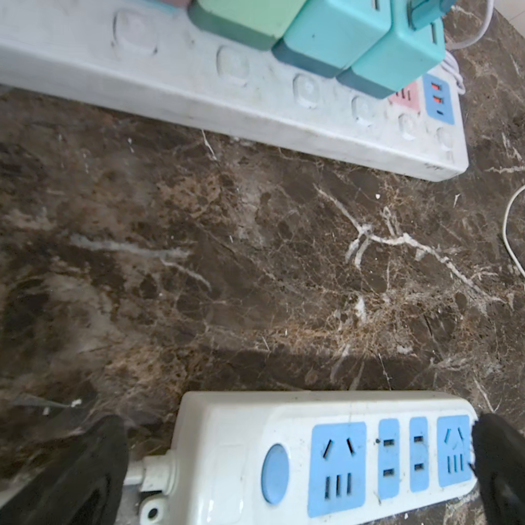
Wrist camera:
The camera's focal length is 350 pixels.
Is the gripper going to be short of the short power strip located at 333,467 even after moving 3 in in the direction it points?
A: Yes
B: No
B
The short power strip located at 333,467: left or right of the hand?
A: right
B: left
A
